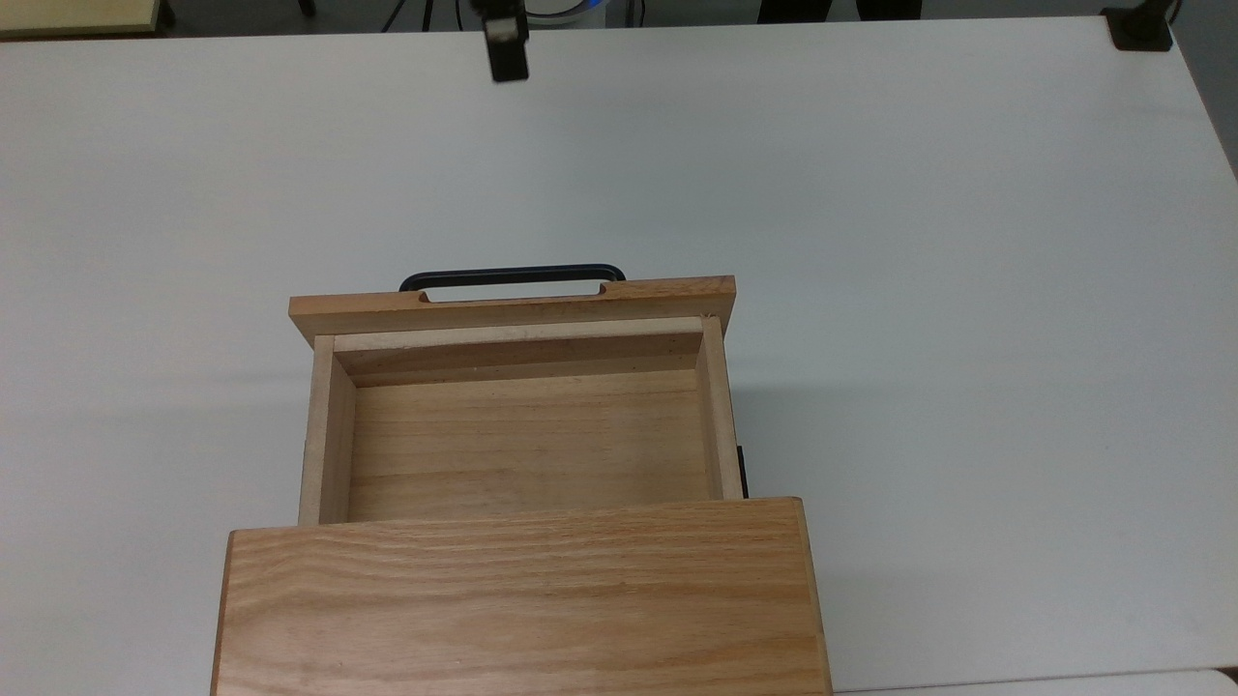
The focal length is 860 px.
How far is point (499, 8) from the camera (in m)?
0.46
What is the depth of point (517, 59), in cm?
49.2
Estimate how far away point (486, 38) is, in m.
0.49
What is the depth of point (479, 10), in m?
0.46
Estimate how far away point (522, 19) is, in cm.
57.3
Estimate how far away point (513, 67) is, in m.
0.49
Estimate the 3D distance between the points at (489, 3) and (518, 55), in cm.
4.3
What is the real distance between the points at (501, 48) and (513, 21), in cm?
1.6
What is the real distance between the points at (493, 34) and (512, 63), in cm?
1.9
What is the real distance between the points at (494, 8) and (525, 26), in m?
0.12
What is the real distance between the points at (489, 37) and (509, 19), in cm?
1.5
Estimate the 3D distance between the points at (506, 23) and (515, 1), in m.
0.02
